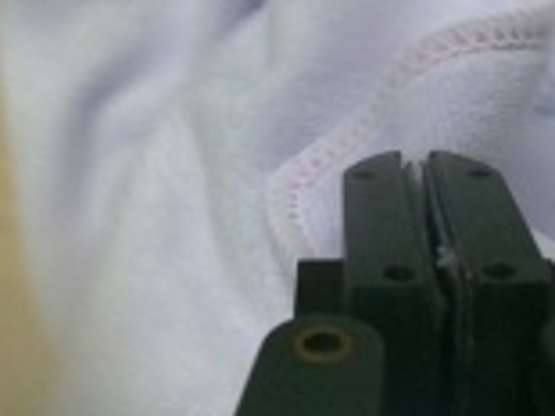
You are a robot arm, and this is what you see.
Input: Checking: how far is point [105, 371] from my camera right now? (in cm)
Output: 17.9 centimetres.
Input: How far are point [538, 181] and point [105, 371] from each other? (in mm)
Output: 108 millimetres.
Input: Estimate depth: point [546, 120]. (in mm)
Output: 184 millimetres.
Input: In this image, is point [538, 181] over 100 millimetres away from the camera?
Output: Yes.
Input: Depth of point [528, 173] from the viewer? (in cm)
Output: 17.8 centimetres.
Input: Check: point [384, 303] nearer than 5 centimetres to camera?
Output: No.
